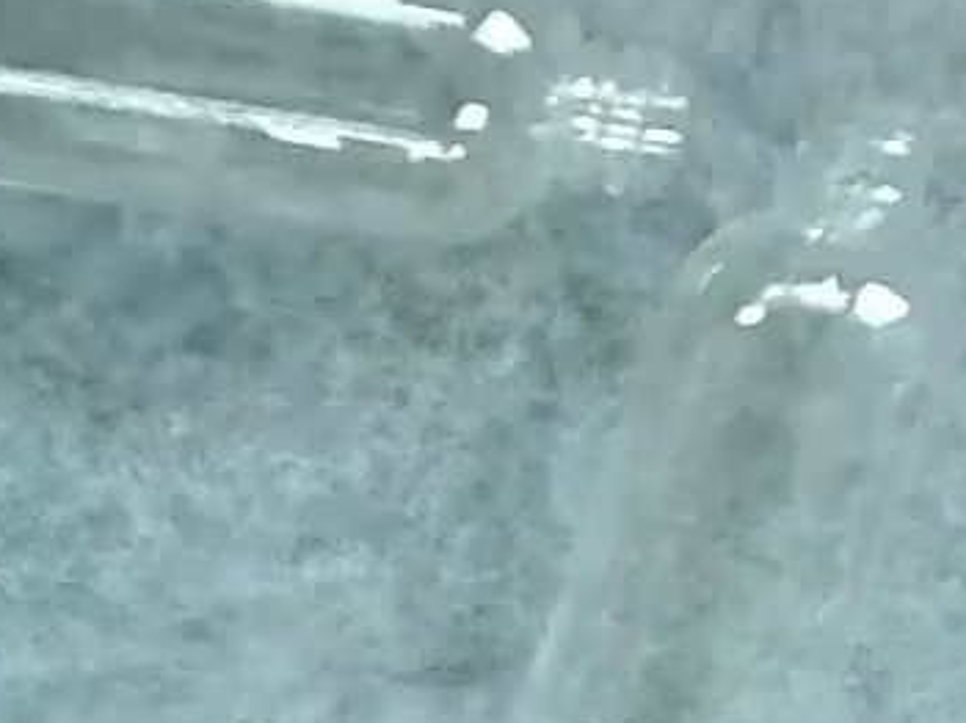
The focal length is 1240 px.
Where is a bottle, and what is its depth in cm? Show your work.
Location: (730, 525)
Endpoints: (613, 444), (877, 533)
Apparent span = sqrt((877 - 613)^2 + (533 - 444)^2) = 279 px
Actual span ≈ 4.8 cm
Depth = focal length * actual span / apparent span = 1240 * 4.8 / 279 = 21.3 cm
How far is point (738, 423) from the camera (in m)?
0.201
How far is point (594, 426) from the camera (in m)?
0.198
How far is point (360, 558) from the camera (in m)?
0.196
